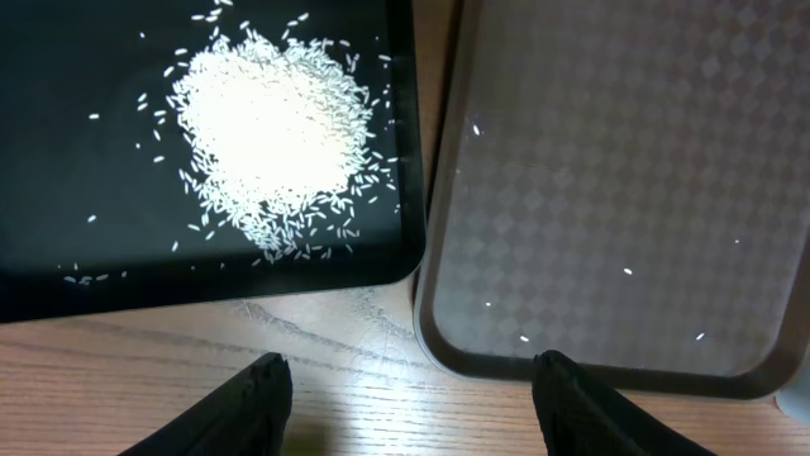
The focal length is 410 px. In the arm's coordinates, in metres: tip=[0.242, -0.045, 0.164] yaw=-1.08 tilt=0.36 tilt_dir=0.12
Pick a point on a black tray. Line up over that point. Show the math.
Black tray: pixel (52, 285)
Spot straight below the gripper: (369, 248)
Offset right in the image ≈ -0.191 m
Offset up in the image ≈ -0.022 m
Image right, in the arm's axes = (cos(yaw), sin(yaw)) = (cos(-1.08), sin(-1.08)) = (0.471, -0.882)
Image up, in the arm's axes = (-sin(yaw), cos(yaw)) = (0.882, 0.471)
Move = offset right × image right + offset up × image up = -0.191 × (0.471, -0.882) + (-0.022) × (0.882, 0.471) = (-0.109, 0.158) m
Goal = tip + move = (0.242, -0.045) + (-0.109, 0.158) = (0.133, 0.113) m
Distance to move = √((-0.109)² + 0.158²) = 0.192 m
Lined up to begin with (within 0.02 m)? 0.192 ≥ 0.02, so no
